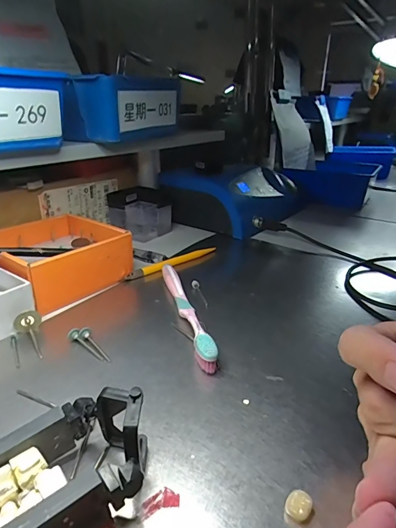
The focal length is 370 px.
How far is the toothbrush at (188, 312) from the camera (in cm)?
33.2
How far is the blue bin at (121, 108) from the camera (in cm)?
43.4
